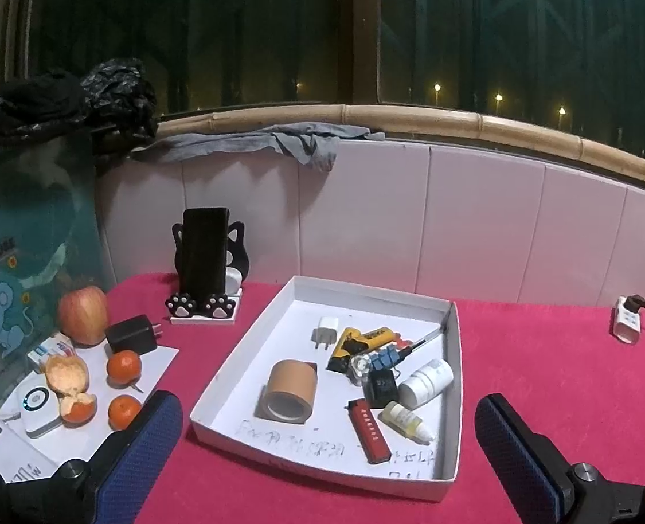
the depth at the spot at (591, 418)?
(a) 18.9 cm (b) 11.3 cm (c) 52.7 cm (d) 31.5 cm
(d)
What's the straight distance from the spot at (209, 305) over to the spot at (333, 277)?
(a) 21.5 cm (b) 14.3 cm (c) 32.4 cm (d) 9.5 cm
(a)
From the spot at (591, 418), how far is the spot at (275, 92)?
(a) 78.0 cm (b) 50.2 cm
(a)
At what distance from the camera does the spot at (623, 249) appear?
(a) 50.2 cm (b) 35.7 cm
(a)
